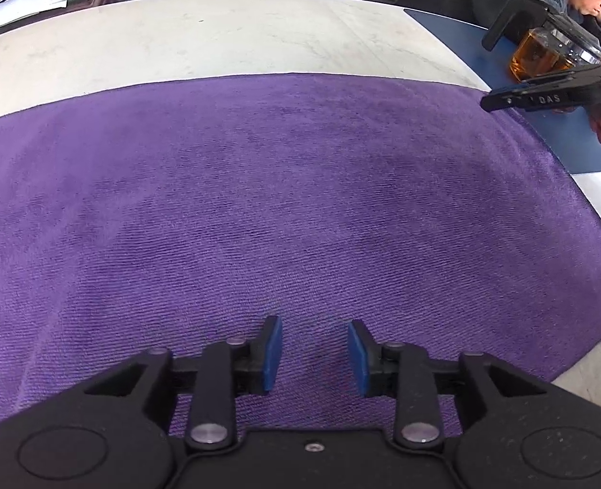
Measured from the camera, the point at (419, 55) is 38 cm away.
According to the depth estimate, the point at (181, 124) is 23 cm from the camera.
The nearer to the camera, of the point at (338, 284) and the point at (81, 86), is the point at (338, 284).
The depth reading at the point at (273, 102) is 26 cm.
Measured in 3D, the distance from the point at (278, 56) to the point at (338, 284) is 24 cm.
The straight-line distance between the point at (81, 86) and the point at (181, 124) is 12 cm.
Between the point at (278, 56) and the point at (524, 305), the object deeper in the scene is the point at (278, 56).
